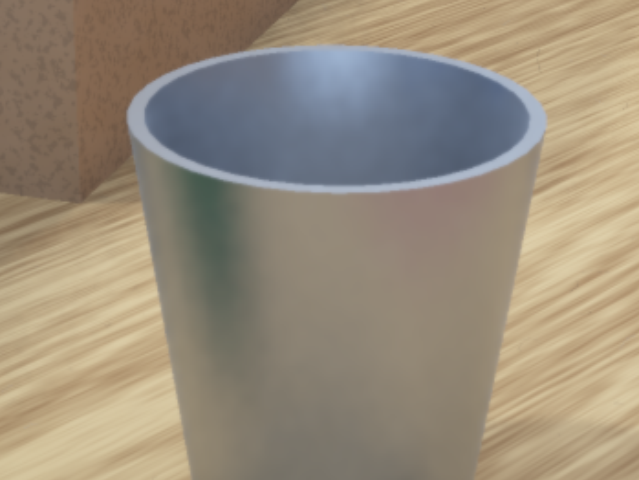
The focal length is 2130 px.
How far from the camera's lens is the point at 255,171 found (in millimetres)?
421

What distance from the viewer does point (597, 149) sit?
592 millimetres

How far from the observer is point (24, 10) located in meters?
0.54

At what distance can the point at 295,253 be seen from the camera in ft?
1.18

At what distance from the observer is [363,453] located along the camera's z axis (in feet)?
1.25

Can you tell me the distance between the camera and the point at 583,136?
1.972 ft

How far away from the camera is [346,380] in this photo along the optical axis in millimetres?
372
